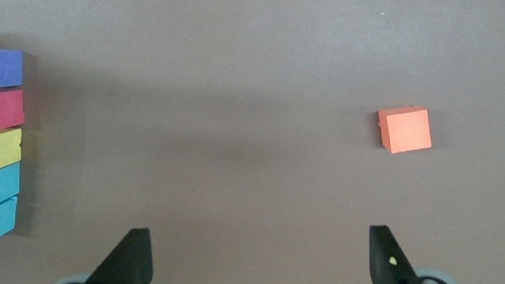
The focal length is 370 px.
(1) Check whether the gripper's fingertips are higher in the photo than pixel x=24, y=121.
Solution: No.
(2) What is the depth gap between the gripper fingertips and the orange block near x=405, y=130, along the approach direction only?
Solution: About 38.9 cm.
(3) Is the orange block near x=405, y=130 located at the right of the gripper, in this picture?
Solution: yes
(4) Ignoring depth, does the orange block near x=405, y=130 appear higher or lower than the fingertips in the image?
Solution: Higher.
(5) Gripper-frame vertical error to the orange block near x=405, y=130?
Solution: 3.7 cm down.
